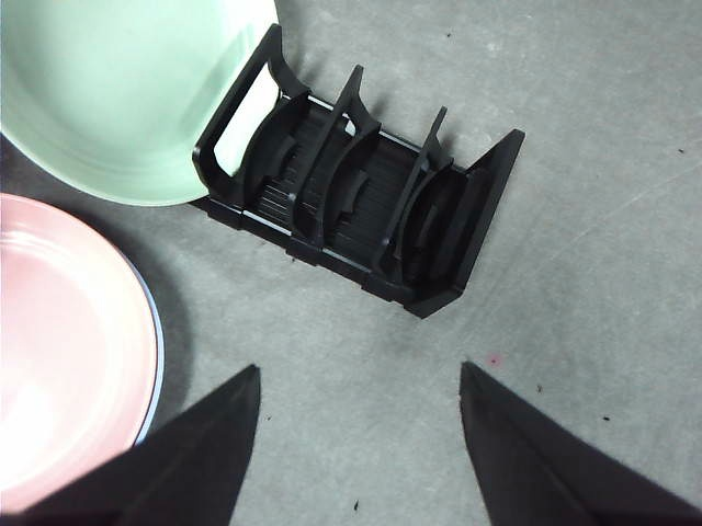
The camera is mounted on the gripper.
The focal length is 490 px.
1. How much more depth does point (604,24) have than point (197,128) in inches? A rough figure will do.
Approximately 5 inches.
